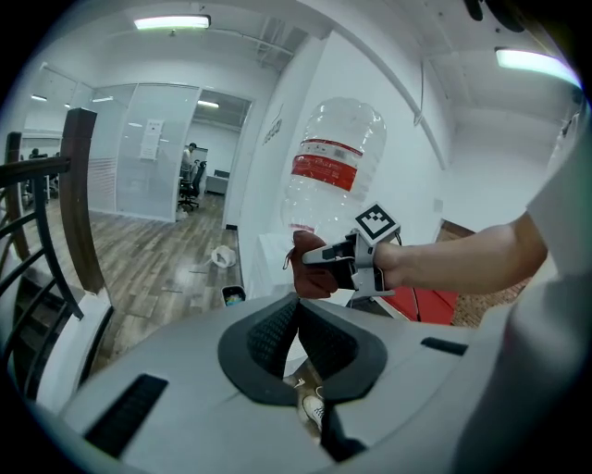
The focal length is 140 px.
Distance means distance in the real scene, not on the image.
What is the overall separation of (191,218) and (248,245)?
202.4 centimetres

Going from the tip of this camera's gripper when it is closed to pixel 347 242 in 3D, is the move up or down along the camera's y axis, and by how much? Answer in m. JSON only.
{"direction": "up", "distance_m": 0.037}

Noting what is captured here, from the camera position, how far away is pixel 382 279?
0.705 ft

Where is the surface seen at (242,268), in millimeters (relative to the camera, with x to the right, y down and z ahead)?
(-539, 356, 1349)

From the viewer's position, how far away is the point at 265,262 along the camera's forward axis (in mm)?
370

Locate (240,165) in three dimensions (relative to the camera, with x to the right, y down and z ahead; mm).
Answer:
(-919, -1117, 2085)

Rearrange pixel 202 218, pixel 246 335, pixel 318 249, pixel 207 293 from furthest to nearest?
pixel 202 218
pixel 207 293
pixel 318 249
pixel 246 335

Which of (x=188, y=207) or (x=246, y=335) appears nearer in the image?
(x=246, y=335)

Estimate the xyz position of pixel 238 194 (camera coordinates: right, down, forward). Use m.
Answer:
(-0.984, -0.652, 2.245)

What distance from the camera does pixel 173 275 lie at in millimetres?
1065

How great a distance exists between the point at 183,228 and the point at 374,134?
2.632 metres

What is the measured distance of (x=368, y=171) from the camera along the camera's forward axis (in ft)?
1.047

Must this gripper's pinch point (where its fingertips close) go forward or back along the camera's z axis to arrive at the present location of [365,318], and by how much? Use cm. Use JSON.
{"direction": "back", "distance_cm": 4.1}

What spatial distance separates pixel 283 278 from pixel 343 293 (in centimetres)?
23.2

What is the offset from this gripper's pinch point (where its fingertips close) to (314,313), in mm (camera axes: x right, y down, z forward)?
(4, -1, -27)

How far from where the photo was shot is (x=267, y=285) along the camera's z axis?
0.325 metres

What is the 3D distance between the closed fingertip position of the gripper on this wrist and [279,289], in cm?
21.3

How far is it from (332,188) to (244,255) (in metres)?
1.210

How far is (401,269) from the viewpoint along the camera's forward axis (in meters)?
0.204

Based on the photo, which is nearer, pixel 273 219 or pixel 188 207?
pixel 273 219

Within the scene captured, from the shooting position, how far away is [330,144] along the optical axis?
29.3 cm

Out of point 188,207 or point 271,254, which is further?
point 188,207

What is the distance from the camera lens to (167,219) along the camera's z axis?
6.429ft

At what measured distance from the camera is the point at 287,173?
23.95 inches

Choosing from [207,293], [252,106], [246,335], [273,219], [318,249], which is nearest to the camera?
[246,335]

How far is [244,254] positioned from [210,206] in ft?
9.378

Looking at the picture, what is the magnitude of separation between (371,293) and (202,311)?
1199mm
